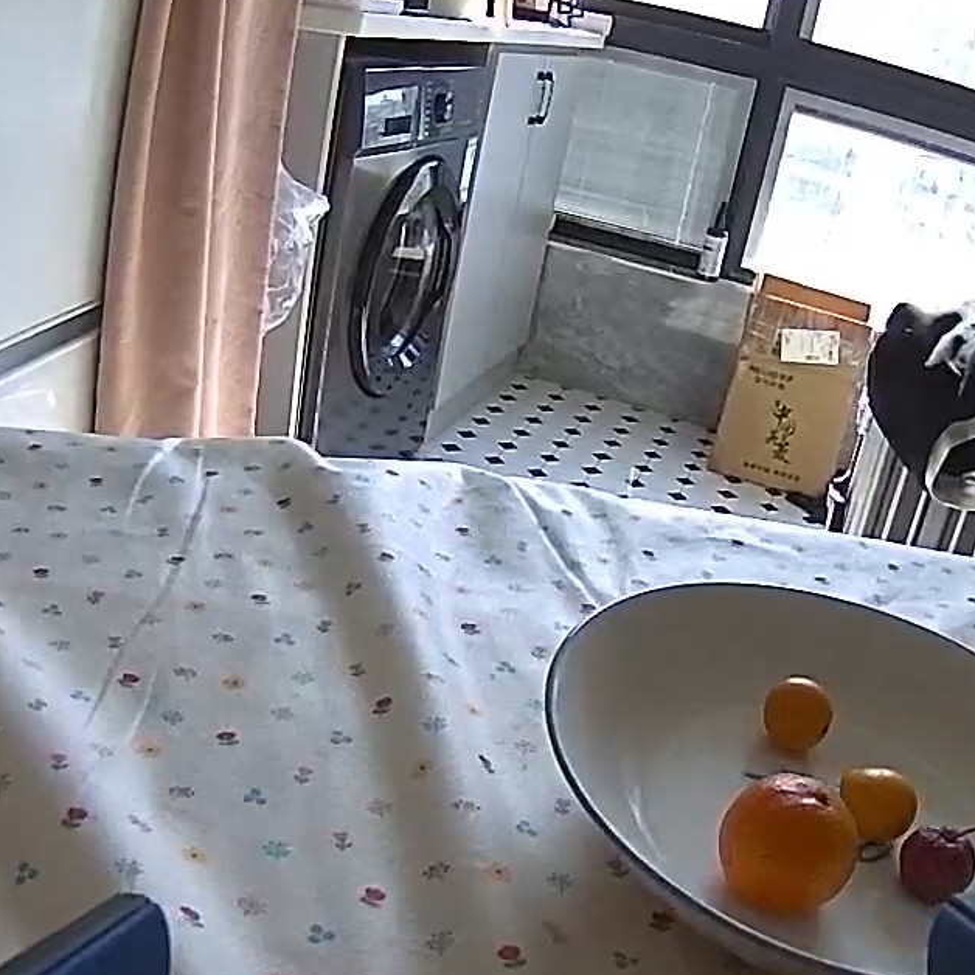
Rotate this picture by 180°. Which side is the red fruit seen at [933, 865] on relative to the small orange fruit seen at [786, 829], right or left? Left
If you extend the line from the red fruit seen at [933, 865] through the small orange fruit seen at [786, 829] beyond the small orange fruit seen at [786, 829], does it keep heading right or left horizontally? Left
